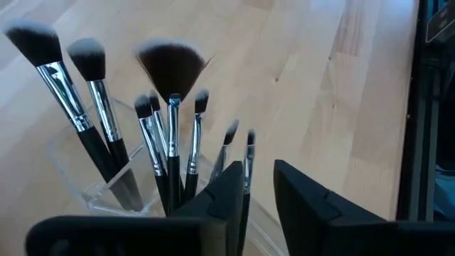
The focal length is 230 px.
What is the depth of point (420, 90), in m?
0.26
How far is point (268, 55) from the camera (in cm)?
29.4
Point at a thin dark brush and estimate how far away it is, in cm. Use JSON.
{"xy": [86, 50], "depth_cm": 14.6}
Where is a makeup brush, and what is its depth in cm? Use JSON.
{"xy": [32, 35], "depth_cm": 13.2}
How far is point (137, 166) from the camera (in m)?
0.22
